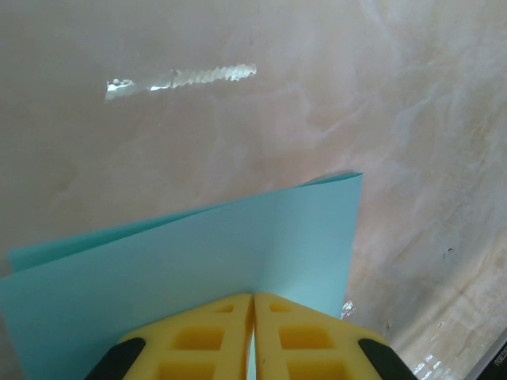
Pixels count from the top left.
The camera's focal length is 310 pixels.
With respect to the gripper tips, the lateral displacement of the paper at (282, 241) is 0.9 centimeters to the right.
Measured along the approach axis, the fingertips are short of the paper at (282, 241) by 0.7 centimeters.
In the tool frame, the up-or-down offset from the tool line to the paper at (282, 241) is 1.9 centimeters up.
